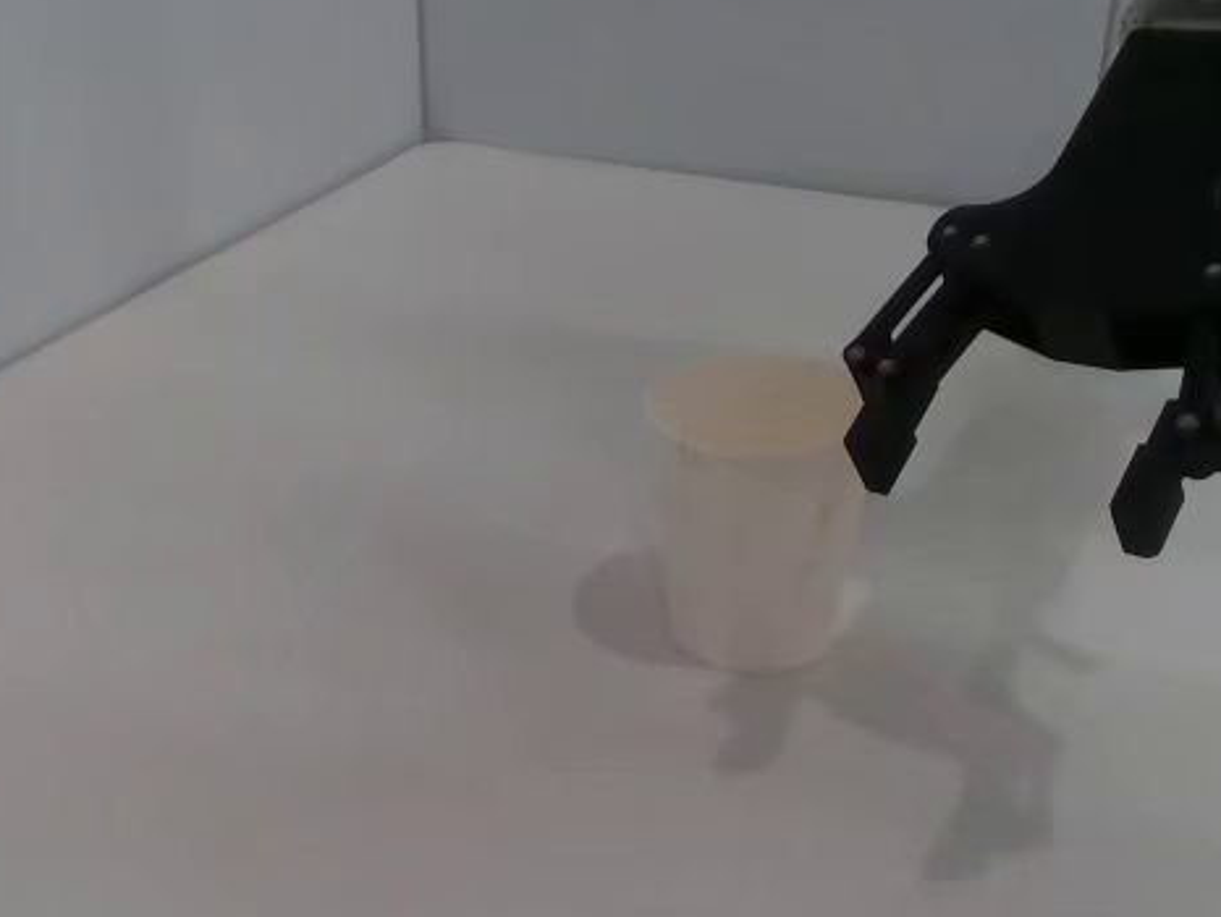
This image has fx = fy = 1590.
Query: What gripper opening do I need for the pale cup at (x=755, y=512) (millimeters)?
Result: Approx. 61 mm.
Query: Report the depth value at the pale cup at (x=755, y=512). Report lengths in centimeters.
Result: Approx. 45.2 cm.
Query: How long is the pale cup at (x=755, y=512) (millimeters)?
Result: Approx. 98 mm.
